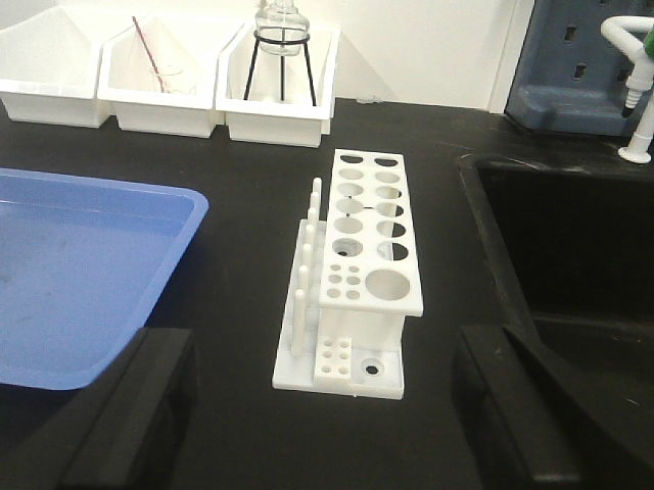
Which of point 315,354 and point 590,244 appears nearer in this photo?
point 315,354

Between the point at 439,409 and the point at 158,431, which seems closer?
the point at 158,431

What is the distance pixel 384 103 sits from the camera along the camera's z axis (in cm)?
88.2

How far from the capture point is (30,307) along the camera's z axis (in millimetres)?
432

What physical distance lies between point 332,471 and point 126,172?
0.453 m

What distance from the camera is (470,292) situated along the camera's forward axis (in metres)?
0.491

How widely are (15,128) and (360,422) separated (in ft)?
2.096

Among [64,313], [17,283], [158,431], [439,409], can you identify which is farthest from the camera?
[17,283]

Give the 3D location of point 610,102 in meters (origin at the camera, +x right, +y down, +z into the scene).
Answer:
(0.448, -0.204, 0.809)

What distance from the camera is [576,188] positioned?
0.726 meters

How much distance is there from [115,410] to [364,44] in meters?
0.832

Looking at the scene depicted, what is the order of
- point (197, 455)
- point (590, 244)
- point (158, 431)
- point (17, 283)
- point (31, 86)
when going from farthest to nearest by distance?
point (590, 244) → point (31, 86) → point (17, 283) → point (197, 455) → point (158, 431)

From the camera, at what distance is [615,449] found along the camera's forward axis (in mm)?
72

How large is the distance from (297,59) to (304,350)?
0.542m

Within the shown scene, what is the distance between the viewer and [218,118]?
0.739 m

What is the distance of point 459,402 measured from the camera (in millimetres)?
114

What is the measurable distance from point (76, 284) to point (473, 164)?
516 millimetres

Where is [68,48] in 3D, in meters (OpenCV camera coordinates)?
(-0.421, -0.298, 0.833)

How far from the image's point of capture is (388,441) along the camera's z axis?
0.357 meters

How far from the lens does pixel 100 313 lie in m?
0.431

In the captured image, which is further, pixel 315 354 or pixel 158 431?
pixel 315 354

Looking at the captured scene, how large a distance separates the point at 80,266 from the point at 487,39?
69.1 cm

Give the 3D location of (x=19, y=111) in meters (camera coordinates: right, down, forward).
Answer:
(-0.432, -0.168, 0.719)
